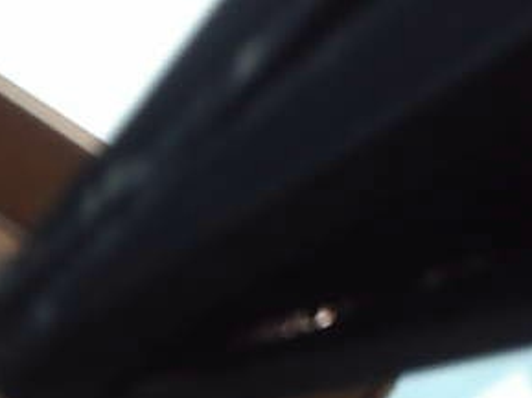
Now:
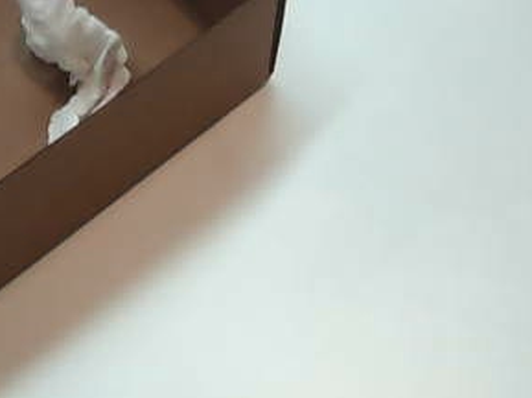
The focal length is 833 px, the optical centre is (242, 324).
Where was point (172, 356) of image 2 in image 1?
out of view
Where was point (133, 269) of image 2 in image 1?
out of view
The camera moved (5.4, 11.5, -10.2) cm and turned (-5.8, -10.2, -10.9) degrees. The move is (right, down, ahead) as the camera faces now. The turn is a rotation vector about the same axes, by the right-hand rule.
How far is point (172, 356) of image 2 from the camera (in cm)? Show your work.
In image 1: out of view, so can't triangulate
Estimated depth ~ 30.1 cm
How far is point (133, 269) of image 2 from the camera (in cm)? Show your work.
In image 1: out of view, so can't triangulate
Estimated depth ~ 31.0 cm
